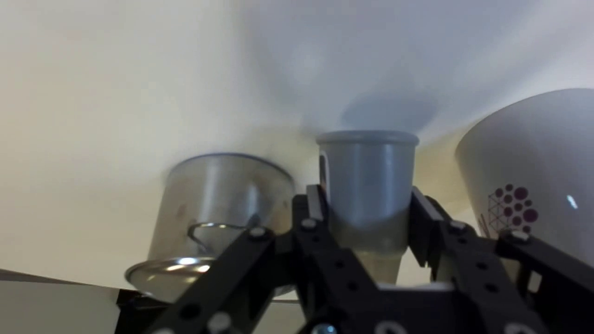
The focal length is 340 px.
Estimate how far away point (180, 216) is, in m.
0.18
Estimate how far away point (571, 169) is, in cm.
14.2
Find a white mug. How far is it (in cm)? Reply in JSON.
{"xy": [533, 171], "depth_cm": 15.1}
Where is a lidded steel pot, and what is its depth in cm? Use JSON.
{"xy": [217, 199], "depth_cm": 18.8}
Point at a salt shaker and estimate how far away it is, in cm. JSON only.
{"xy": [371, 180], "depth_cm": 14.1}
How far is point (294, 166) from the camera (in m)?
0.22
